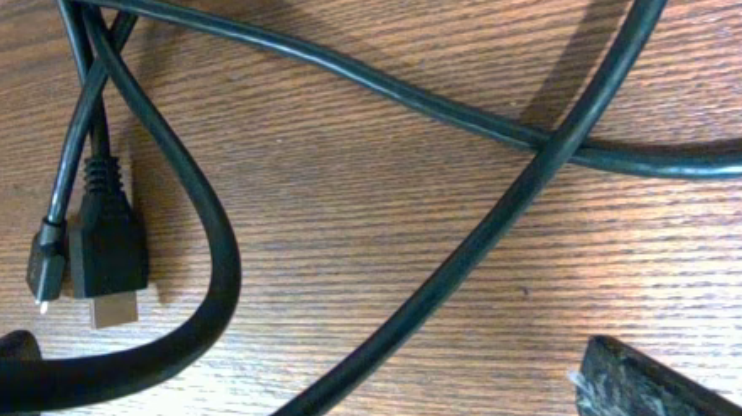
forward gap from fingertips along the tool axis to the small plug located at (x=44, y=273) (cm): 7.6
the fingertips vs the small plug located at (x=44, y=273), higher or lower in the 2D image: lower
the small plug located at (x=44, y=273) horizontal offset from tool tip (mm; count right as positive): -88
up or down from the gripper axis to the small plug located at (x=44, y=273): down
